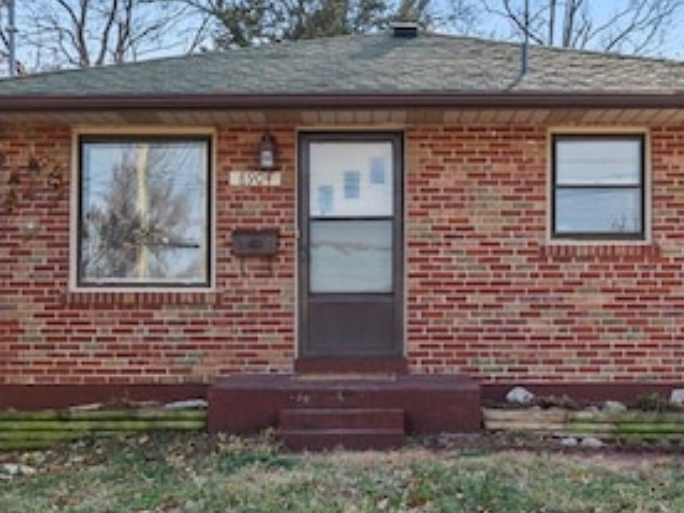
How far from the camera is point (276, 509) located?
6.12 meters

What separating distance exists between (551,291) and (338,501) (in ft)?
14.7

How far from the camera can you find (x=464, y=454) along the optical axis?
26.1 feet

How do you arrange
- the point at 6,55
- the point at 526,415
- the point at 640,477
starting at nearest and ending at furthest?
the point at 640,477 → the point at 526,415 → the point at 6,55

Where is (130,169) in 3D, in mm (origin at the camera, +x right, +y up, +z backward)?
(-1970, 813, -10512)

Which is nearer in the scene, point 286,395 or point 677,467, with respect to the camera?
point 677,467

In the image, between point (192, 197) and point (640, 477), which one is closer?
point (640, 477)

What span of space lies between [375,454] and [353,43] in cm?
592

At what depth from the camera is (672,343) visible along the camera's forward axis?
395 inches

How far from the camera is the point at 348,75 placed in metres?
10.4

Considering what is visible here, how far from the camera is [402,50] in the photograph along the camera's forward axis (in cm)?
1190

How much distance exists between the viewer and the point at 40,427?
31.7ft

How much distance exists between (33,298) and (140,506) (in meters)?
4.23

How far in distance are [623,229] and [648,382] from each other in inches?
55.9

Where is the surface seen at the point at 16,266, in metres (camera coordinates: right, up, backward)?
(-2.96, -0.09, -10.35)

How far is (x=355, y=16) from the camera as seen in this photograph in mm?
25155

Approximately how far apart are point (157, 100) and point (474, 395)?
3709 mm

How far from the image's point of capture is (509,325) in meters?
10.2

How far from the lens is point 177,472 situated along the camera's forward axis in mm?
7684

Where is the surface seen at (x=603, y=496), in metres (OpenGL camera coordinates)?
(1.50, -1.38, -6.38)

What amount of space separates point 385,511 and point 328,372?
172 inches

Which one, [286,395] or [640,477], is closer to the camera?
[640,477]

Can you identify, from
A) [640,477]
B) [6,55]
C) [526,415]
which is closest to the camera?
[640,477]
